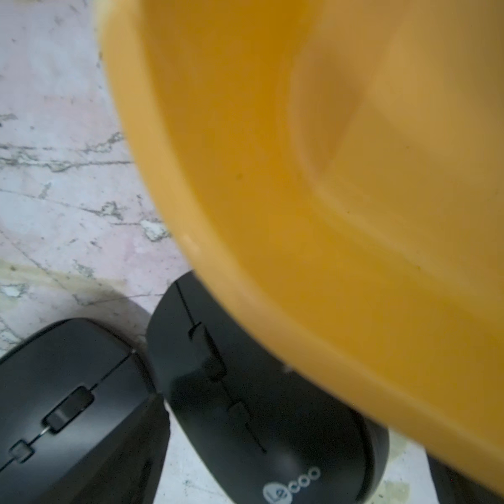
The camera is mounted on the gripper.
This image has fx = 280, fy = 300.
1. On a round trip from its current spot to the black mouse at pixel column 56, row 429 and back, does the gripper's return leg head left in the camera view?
No.
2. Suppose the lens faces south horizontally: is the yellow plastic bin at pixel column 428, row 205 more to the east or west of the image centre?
West.
